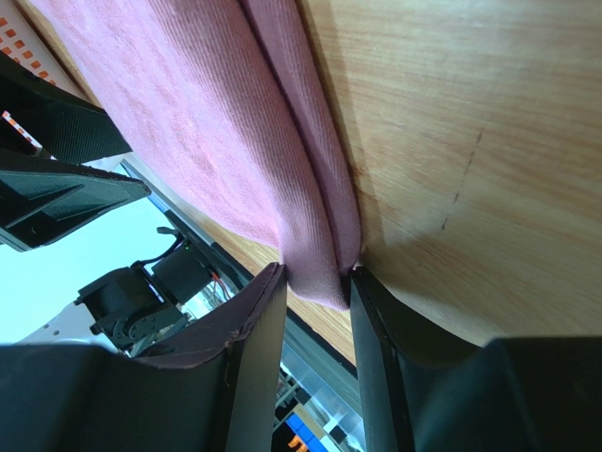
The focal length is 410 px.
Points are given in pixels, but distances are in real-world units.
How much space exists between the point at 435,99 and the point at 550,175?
0.022 m

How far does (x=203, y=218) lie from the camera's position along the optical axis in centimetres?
38.9

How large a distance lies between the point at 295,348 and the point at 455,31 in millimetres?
429

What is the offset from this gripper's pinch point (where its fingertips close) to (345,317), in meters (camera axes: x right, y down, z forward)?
(0.018, 0.032, 0.064)

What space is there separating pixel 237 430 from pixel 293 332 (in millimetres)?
343

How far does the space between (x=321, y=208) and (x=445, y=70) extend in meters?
0.060

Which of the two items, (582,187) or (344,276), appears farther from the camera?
(344,276)

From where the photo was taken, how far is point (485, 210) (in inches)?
2.97

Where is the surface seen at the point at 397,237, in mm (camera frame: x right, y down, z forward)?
(27, 3, 110)

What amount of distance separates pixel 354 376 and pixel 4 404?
303mm

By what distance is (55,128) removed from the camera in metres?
0.269

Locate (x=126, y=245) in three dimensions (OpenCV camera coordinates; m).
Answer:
(-0.346, 0.038, 0.818)

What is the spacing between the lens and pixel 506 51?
2.05 inches

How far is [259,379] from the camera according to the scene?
0.087 metres

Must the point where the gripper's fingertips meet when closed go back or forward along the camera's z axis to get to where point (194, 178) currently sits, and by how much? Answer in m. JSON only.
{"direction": "forward", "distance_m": 0.026}

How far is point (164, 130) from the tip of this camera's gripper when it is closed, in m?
0.084

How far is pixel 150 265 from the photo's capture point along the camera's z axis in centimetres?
54.2

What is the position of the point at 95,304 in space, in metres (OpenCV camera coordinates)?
(-0.232, 0.088, 0.464)

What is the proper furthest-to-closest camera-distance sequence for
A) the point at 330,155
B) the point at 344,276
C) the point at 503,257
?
the point at 344,276, the point at 330,155, the point at 503,257

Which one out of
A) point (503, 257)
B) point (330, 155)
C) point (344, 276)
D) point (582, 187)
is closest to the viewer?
point (582, 187)

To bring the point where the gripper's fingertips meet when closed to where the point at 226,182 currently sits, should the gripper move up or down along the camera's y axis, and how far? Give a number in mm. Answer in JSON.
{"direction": "up", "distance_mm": 33}

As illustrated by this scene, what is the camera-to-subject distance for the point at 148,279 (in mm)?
511

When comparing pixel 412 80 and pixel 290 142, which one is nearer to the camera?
pixel 412 80

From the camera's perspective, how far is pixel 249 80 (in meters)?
0.093

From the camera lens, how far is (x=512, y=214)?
0.070 m

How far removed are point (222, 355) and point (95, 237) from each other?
79.4 cm

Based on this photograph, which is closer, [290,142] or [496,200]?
[496,200]
